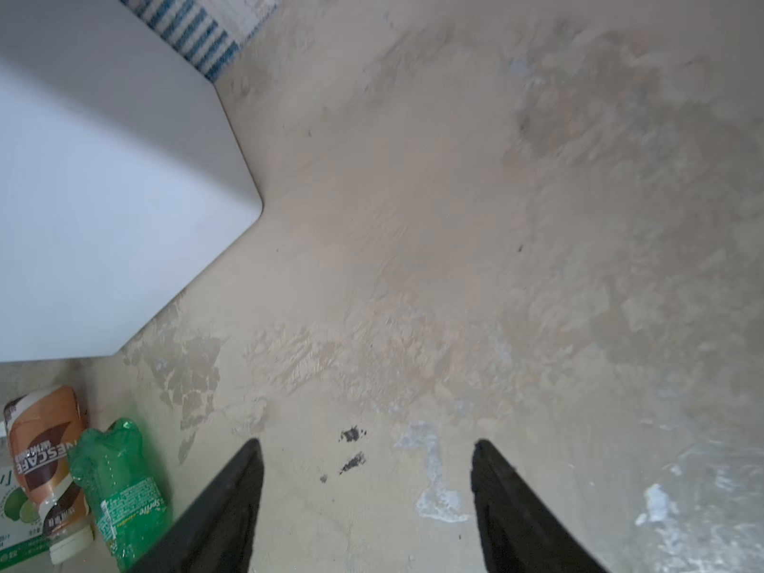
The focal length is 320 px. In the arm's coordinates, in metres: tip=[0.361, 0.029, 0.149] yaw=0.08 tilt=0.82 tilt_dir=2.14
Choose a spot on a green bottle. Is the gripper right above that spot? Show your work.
Green bottle: at (113, 478)
Spot straight below the gripper: (458, 410)
Offset right in the image ≈ -0.295 m
Offset up in the image ≈ -0.062 m
Image right, in the arm's axes = (cos(yaw), sin(yaw)) = (cos(0.08), sin(0.08)) = (0.997, 0.080)
Image up, in the arm's axes = (-sin(yaw), cos(yaw)) = (-0.080, 0.997)
Move = offset right × image right + offset up × image up = -0.295 × (0.997, 0.080) + (-0.062) × (-0.080, 0.997) = (-0.289, -0.085) m
Target = tip + move = (0.361, 0.029) + (-0.289, -0.085) = (0.072, -0.056) m
Length of the move = √((-0.289)² + (-0.085)²) = 0.301 m
Lined up (within 0.02 m)? 0.301 ≥ 0.02, so no
